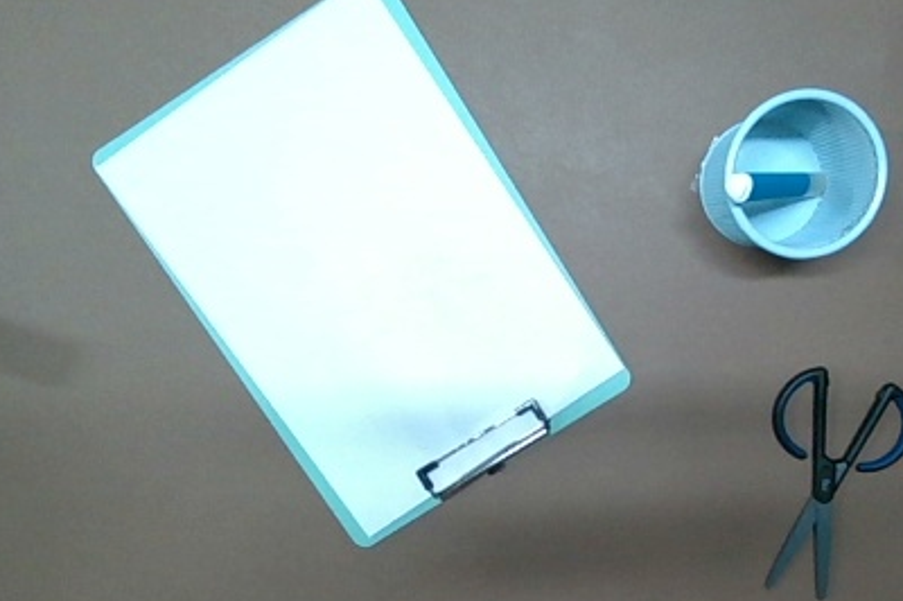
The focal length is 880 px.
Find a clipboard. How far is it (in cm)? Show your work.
Position in the image: (323, 199)
Edges: (233, 61), (494, 471)
Size in the image = √((494 - 233)² + (471 - 61)²) = 486 px
Real size ≈ 30.9 cm
Depth = focal length · real size / size in the image = 880 · 30.9 / 486 = 56.0 cm
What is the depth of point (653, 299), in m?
0.582
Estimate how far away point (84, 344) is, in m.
0.575
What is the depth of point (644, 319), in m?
0.584
